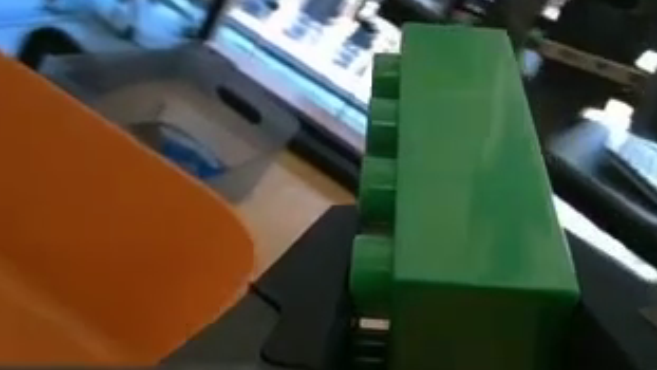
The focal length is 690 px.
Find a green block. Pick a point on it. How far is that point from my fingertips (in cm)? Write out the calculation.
Where the fingertips would meet: pixel (424, 238), depth: about 11.0 cm
Green block: pixel (474, 292), depth: about 7.3 cm
Ahead = object depth - fingertip depth = 7.3 - 11.0 = -3.7 cm
Right of the fingertips: about 0.2 cm
Down from the fingertips: about -0.1 cm
Total distance = sqrt(ahead^2 + right^2 + down^2) = sqrt((-3.7)^2 + 0.2^2 + (-0.1)^2) = 3.7 cm
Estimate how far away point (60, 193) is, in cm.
39.3
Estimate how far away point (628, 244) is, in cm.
105.8
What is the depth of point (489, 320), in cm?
7.4
